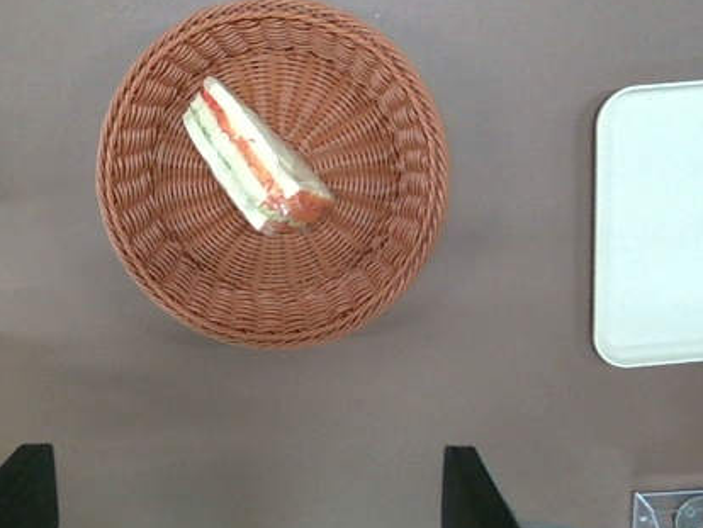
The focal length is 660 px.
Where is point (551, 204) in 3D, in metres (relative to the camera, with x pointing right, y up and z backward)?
(0.183, 0.056, -0.622)

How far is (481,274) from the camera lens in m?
0.63

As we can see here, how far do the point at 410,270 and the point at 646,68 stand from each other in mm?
278

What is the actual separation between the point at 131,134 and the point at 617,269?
46.1 centimetres

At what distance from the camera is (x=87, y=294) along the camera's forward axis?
612 mm

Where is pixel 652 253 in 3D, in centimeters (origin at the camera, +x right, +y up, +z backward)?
(28.2, 1.0, -63.9)

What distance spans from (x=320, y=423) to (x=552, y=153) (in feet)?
1.12

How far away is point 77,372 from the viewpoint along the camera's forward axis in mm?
630

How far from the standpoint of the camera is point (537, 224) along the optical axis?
62.6cm

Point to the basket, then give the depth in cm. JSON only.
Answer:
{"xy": [146, 168], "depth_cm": 56.9}

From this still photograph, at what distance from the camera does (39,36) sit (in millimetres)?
552

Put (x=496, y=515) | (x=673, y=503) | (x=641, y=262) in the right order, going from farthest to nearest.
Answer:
1. (x=673, y=503)
2. (x=641, y=262)
3. (x=496, y=515)

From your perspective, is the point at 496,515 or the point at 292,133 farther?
the point at 292,133

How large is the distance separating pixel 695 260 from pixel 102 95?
569mm

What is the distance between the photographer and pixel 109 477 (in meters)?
0.66

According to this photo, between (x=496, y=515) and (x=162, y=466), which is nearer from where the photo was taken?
(x=496, y=515)

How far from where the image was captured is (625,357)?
0.66m

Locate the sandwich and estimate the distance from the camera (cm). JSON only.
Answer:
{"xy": [250, 158], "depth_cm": 48.8}

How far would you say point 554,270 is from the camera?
2.094 ft
